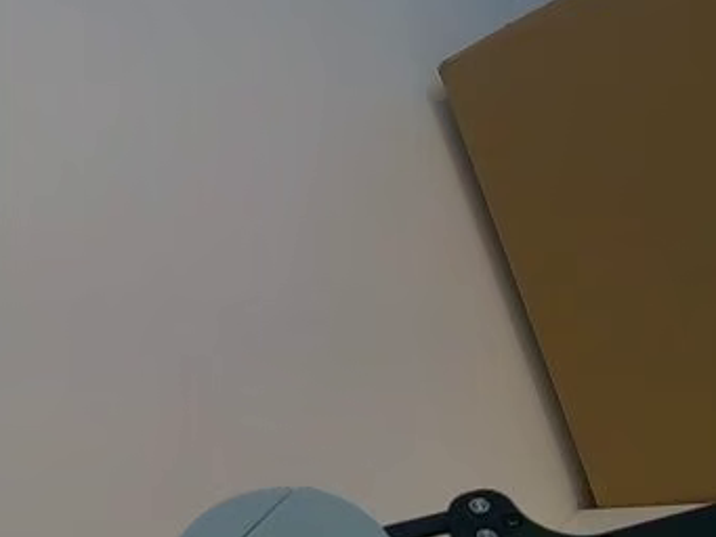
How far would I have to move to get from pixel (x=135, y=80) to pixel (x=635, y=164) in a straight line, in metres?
Straight line: 0.477 metres.
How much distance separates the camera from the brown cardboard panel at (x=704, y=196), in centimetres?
Depth: 79.8 centimetres.
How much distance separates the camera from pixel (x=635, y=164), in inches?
Close to 32.5 inches.
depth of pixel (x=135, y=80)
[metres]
0.618 metres or so.
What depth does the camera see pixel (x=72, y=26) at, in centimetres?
I'd estimate 58.4 centimetres.
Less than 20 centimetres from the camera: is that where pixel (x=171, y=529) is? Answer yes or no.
no
